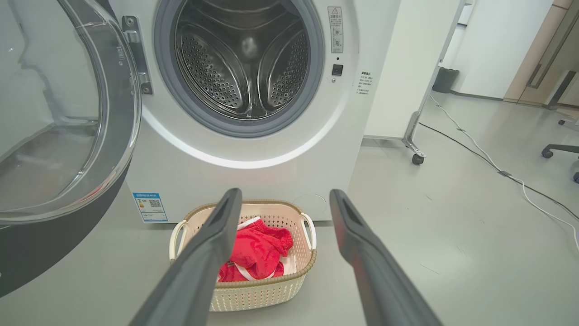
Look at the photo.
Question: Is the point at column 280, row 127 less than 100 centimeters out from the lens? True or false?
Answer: True.

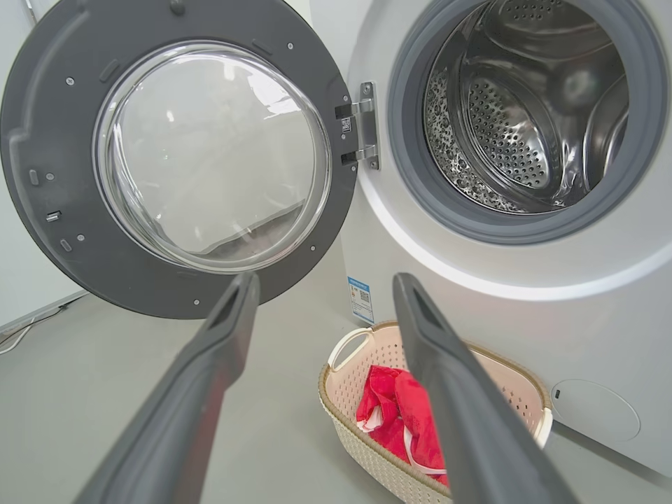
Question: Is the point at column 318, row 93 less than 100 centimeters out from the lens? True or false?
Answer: True.

